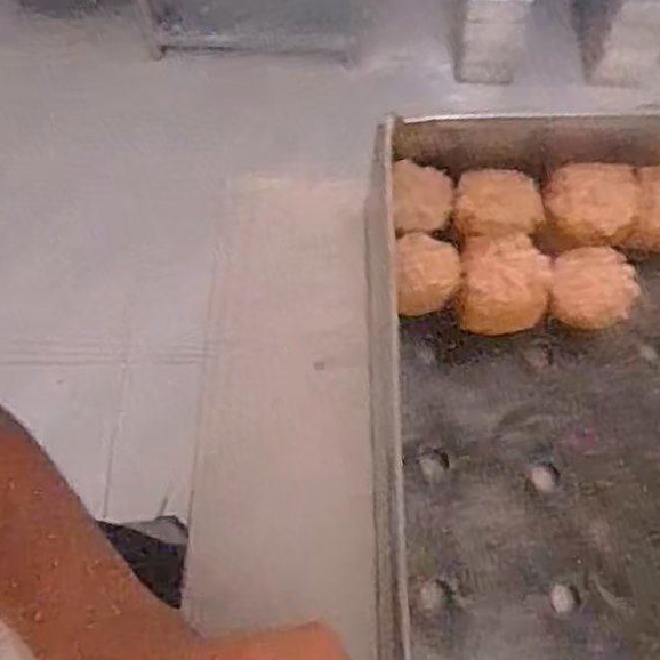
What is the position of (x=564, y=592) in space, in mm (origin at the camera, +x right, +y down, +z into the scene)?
(120, 134, 407)

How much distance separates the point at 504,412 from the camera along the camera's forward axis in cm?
43.3

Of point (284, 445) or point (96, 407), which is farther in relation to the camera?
point (96, 407)

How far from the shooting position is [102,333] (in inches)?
23.83

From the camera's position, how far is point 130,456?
0.60 m

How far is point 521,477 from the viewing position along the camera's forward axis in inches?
16.70

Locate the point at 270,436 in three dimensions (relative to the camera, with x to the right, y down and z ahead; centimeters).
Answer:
(-3.6, 6.5, 48.8)

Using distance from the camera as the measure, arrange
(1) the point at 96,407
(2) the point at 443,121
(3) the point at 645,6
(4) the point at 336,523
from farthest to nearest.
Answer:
(3) the point at 645,6 > (1) the point at 96,407 > (4) the point at 336,523 > (2) the point at 443,121

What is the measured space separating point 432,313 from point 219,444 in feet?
0.56

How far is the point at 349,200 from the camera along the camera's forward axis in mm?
478

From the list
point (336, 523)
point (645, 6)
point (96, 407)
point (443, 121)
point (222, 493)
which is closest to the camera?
point (443, 121)

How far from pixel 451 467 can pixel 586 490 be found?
7.3 centimetres

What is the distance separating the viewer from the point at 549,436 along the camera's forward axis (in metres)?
0.43

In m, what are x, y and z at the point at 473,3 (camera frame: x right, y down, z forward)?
(0.238, -0.543, 1.311)

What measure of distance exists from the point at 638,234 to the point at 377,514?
0.21 metres

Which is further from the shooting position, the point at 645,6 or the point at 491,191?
the point at 645,6

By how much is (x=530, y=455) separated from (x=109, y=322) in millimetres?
336

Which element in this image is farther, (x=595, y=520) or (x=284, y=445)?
(x=284, y=445)

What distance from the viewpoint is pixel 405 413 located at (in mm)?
434

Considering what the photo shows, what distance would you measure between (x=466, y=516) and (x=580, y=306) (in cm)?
12.5

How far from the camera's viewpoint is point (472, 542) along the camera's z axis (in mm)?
411

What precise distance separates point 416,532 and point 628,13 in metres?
1.14

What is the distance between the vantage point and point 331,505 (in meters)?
0.45
